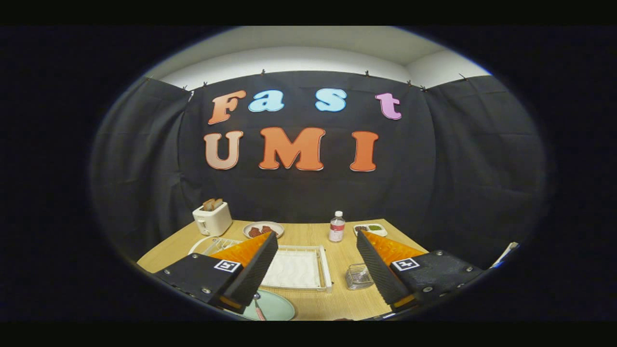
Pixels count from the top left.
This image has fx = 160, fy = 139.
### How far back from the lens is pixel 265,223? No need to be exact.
0.79m

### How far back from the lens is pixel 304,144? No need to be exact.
0.83m

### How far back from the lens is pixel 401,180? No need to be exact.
0.85m

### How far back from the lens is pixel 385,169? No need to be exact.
0.84m

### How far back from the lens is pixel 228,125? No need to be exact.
0.82m

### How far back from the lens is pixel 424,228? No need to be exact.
0.88m

